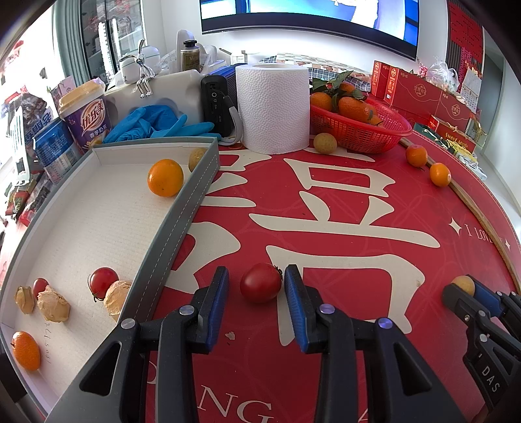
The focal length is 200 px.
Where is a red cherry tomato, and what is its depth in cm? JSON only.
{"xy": [260, 282], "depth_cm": 10.9}
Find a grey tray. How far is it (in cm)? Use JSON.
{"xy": [182, 208], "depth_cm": 13.5}
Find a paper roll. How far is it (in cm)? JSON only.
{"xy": [272, 107], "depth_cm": 17.6}
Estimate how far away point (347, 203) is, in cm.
16.9
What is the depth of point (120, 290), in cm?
9.7
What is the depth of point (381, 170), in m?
0.20
